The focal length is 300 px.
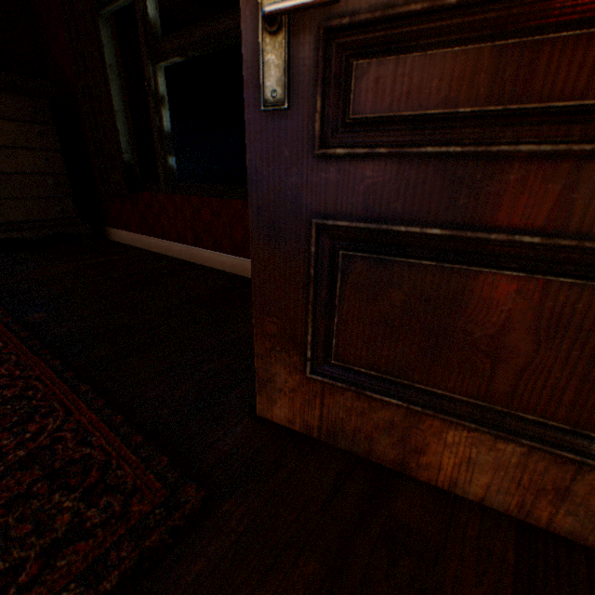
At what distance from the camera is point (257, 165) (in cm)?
77

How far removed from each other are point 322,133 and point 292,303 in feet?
1.44

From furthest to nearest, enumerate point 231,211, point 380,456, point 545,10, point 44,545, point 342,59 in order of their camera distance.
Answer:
point 231,211 > point 380,456 > point 44,545 > point 342,59 > point 545,10

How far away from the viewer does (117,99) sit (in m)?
3.17

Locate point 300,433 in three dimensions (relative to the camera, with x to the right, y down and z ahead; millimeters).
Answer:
(11, 467, 1021)

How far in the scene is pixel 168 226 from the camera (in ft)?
10.1

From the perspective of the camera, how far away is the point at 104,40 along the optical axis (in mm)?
2967

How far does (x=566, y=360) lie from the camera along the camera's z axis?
0.61 metres

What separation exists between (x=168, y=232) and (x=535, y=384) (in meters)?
3.20

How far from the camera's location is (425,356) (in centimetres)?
73

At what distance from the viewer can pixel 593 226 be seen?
528 mm

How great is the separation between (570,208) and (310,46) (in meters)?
0.60

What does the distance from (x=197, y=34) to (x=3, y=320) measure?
7.69 feet

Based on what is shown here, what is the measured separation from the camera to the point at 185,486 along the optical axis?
81 centimetres

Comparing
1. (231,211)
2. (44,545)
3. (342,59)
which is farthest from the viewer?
(231,211)

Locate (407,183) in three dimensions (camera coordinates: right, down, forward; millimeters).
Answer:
(235, -242, 633)

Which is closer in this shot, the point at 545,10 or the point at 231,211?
the point at 545,10

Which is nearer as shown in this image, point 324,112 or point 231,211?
point 324,112

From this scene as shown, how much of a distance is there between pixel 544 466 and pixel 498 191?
2.13 ft

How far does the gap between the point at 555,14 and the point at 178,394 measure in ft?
4.63

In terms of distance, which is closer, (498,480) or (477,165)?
(477,165)

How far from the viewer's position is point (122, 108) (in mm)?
3260

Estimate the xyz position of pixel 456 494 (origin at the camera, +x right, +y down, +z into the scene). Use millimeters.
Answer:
(447, 552, 834)
